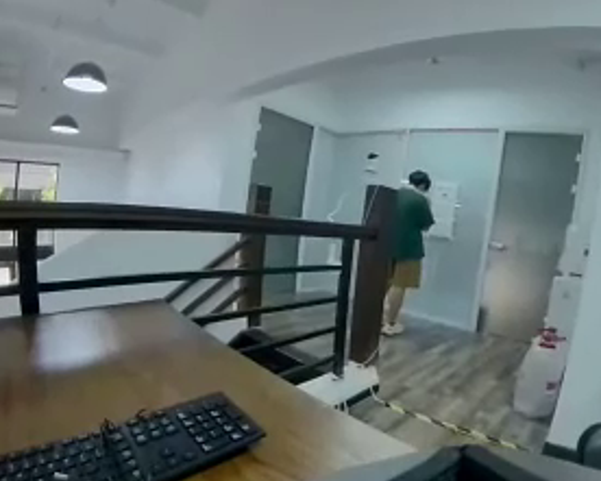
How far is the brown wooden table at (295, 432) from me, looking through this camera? Its depth is about 43cm.
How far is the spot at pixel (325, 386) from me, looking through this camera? Its depth is about 185cm.
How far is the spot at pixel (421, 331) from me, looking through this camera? Its depth is about 328cm.
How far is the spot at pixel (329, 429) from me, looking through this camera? Its depth is about 43cm.
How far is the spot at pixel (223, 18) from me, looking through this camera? Its depth is about 388cm.
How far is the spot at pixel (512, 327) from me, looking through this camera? Its depth is about 295cm.
